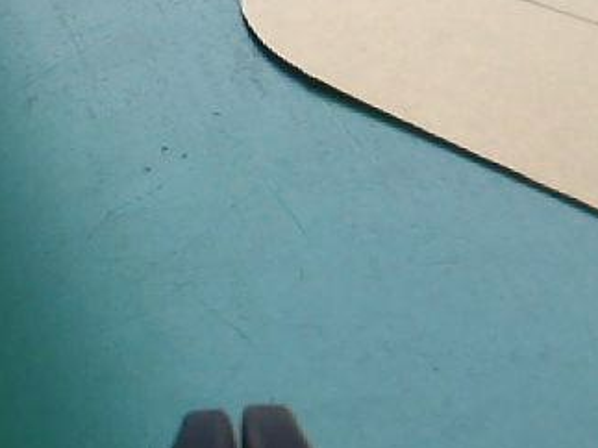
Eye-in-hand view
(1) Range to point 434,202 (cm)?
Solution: 35.9 centimeters
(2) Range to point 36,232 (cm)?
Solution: 36.1 centimeters
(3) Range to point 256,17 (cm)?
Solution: 44.3 centimeters
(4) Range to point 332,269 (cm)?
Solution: 34.0 centimeters
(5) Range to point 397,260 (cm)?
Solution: 34.1 centimeters
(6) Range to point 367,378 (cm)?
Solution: 31.0 centimeters
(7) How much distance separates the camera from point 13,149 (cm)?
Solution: 39.5 centimeters
